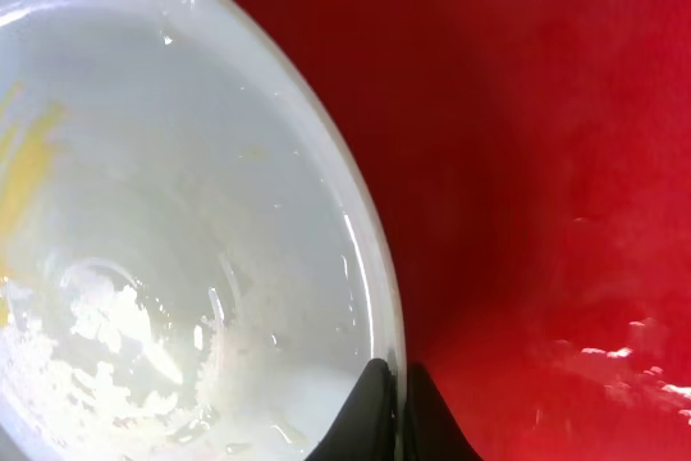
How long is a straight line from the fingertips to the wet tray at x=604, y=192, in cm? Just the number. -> 6.2
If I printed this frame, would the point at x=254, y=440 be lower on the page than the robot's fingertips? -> yes
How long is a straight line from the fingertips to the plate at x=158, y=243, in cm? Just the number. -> 7.6
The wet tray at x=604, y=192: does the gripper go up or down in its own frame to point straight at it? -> up
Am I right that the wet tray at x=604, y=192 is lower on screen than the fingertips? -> no
